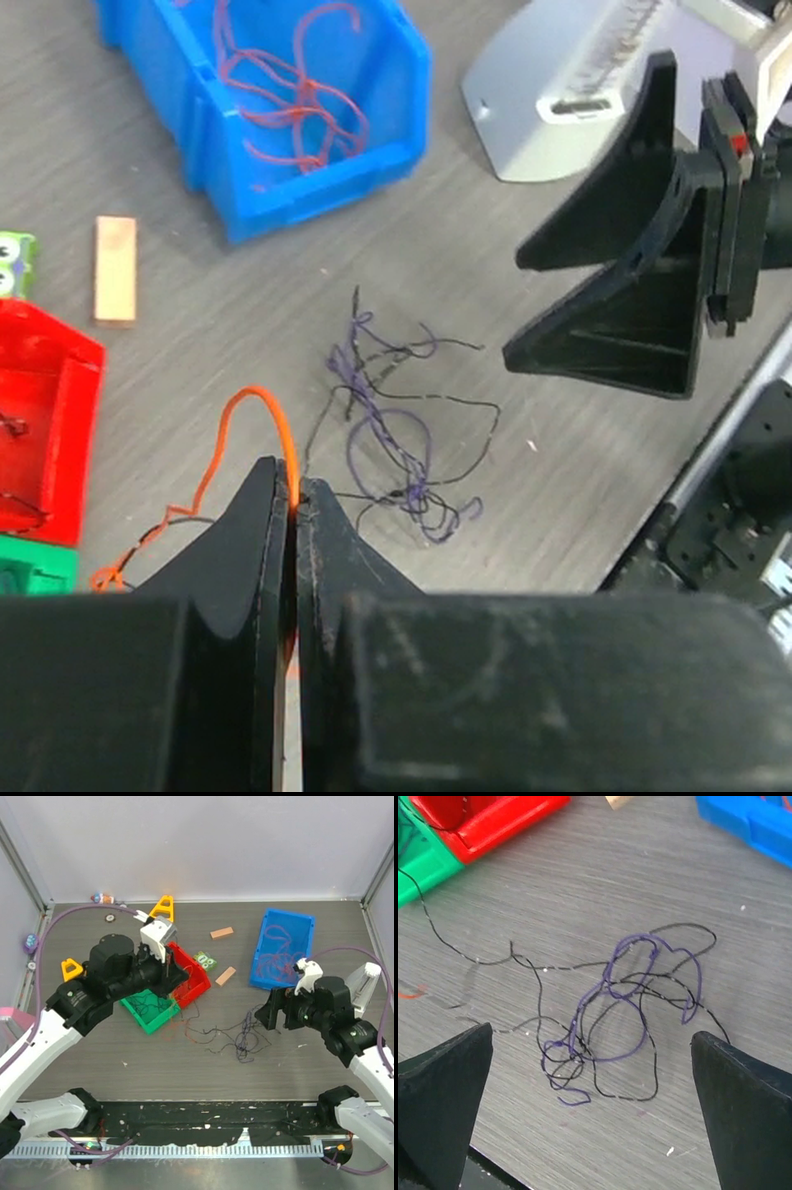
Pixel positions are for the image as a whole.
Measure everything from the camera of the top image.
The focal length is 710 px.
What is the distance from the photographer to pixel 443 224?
56.5 cm

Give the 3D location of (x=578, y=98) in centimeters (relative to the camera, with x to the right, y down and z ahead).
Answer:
(13.5, -22.4, 55.6)

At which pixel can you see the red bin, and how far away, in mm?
[78, 432], 382 mm

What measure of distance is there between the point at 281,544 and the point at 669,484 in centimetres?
50.7

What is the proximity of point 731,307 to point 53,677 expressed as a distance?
326 mm

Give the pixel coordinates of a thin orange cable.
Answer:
(253, 391)

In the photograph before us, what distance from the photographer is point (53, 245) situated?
45.1 cm

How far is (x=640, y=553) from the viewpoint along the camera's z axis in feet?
1.74

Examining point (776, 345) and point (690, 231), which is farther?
point (776, 345)

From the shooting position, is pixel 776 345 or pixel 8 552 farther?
pixel 776 345

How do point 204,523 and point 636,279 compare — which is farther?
point 204,523

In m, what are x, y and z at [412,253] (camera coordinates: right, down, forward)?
(0.010, -0.108, 0.547)

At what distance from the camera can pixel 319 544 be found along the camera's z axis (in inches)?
3.91

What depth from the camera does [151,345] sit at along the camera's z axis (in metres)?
0.45

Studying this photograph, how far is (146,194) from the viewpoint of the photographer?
48.6 centimetres

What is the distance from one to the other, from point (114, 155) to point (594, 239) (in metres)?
0.33

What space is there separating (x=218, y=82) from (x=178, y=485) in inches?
9.53

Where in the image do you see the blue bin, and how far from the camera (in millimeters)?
[300, 185], 467 millimeters

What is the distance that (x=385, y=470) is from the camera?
0.48 metres

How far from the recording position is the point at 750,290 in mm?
307
